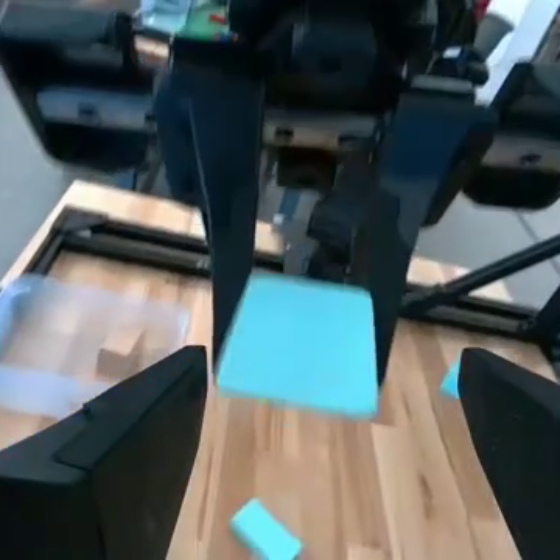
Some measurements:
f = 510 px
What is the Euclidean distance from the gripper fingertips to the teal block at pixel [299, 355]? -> Around 1.3 cm to the teal block at pixel [299, 355].
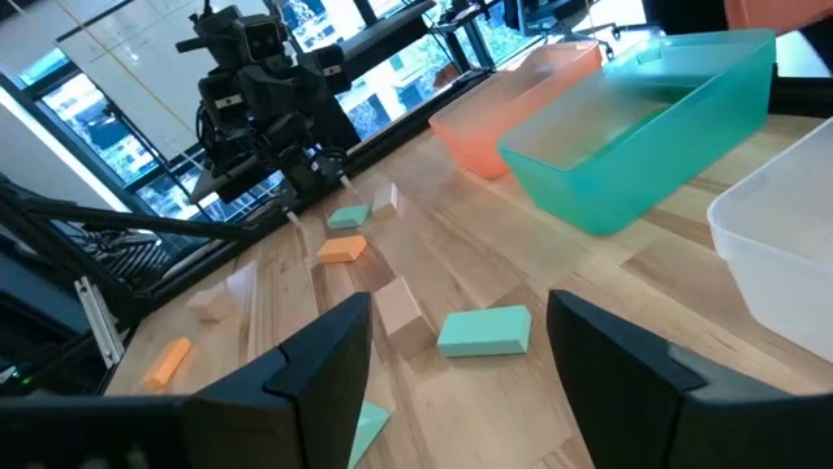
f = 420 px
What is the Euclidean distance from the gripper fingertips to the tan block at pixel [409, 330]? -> Around 21.1 cm to the tan block at pixel [409, 330].
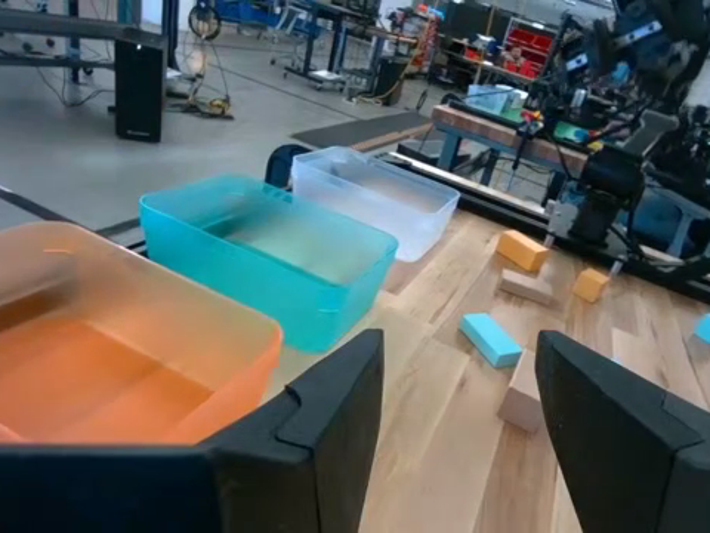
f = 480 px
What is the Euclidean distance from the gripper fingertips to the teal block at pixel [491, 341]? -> Around 32.5 cm to the teal block at pixel [491, 341].
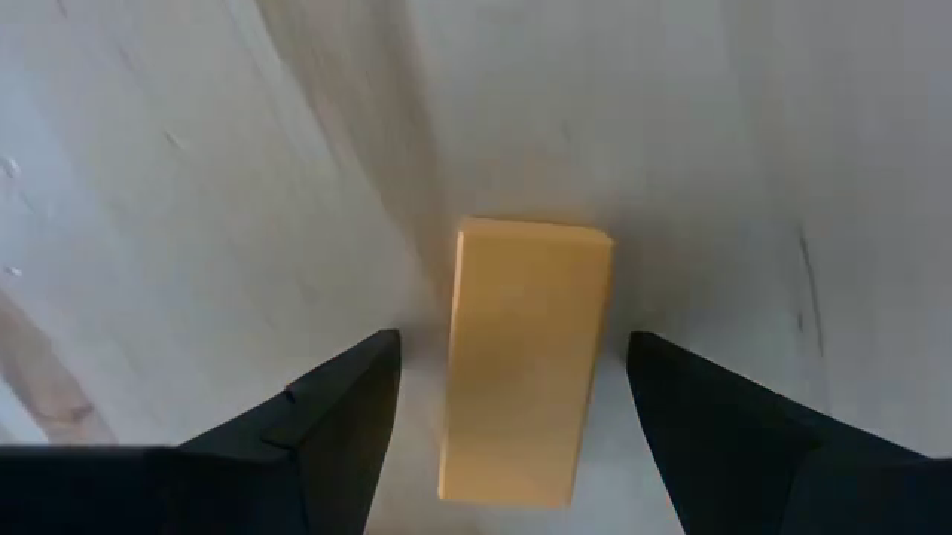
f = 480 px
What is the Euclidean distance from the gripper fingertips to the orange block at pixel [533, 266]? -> Around 3.0 cm to the orange block at pixel [533, 266].
